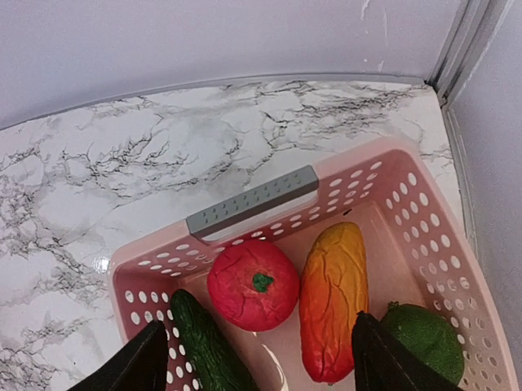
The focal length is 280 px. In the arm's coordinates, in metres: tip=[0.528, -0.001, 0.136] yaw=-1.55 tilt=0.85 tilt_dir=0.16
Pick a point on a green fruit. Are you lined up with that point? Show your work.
Green fruit: at (424, 338)
Spot straight below the gripper: (274, 322)
Gap right in the picture ≈ 0.096 m
Gap up in the picture ≈ -0.021 m
Picture right, in the arm's axes = (cos(yaw), sin(yaw)) = (cos(-1.55), sin(-1.55)) = (0.021, -1.000)
Picture up, in the arm's axes = (-sin(yaw), cos(yaw)) = (1.000, 0.021)
Move = gap right · picture right + gap up · picture up = 0.096 · (0.021, -1.000) + (-0.021) · (1.000, 0.021) = (-0.019, -0.096) m
Goal = tip + move = (0.528, -0.001) + (-0.019, -0.096) = (0.509, -0.097) m
Length of the move = √((-0.019)² + (-0.096)²) = 0.098 m
Lined up (within 0.02 m)? 0.098 ≥ 0.02, so no
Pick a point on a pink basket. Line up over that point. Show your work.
Pink basket: at (268, 195)
Spot straight below the gripper: (274, 322)
Gap right in the picture ≈ 0.000 m
Gap up in the picture ≈ 0.071 m
Picture right, in the arm's axes = (cos(yaw), sin(yaw)) = (cos(-1.55), sin(-1.55)) = (0.021, -1.000)
Picture up, in the arm's axes = (-sin(yaw), cos(yaw)) = (1.000, 0.021)
Move = gap right · picture right + gap up · picture up = 0.000 · (0.021, -1.000) + 0.071 · (1.000, 0.021) = (0.071, 0.001) m
Goal = tip + move = (0.528, -0.001) + (0.071, 0.001) = (0.599, 0.000) m
Length of the move = √(0.071² + 0.001²) = 0.071 m
Already lined up (within 0.02 m)? 0.071 ≥ 0.02, so no
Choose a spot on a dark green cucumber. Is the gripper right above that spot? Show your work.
Dark green cucumber: at (208, 345)
Spot straight below the gripper: (274, 322)
Gap right in the picture ≈ -0.047 m
Gap up in the picture ≈ -0.019 m
Picture right, in the arm's axes = (cos(yaw), sin(yaw)) = (cos(-1.55), sin(-1.55)) = (0.021, -1.000)
Picture up, in the arm's axes = (-sin(yaw), cos(yaw)) = (1.000, 0.021)
Move = gap right · picture right + gap up · picture up = -0.047 · (0.021, -1.000) + (-0.019) · (1.000, 0.021) = (-0.020, 0.047) m
Goal = tip + move = (0.528, -0.001) + (-0.020, 0.047) = (0.508, 0.046) m
Length of the move = √((-0.020)² + 0.047²) = 0.051 m
Lined up (within 0.02 m)? 0.051 ≥ 0.02, so no
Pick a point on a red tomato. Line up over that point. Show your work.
Red tomato: at (253, 285)
Spot straight below the gripper: (274, 322)
Gap right in the picture ≈ -0.012 m
Gap up in the picture ≈ 0.023 m
Picture right, in the arm's axes = (cos(yaw), sin(yaw)) = (cos(-1.55), sin(-1.55)) = (0.021, -1.000)
Picture up, in the arm's axes = (-sin(yaw), cos(yaw)) = (1.000, 0.021)
Move = gap right · picture right + gap up · picture up = -0.012 · (0.021, -1.000) + 0.023 · (1.000, 0.021) = (0.023, 0.012) m
Goal = tip + move = (0.528, -0.001) + (0.023, 0.012) = (0.551, 0.011) m
Length of the move = √(0.023² + 0.012²) = 0.026 m
Already lined up (within 0.02 m)? 0.026 ≥ 0.02, so no
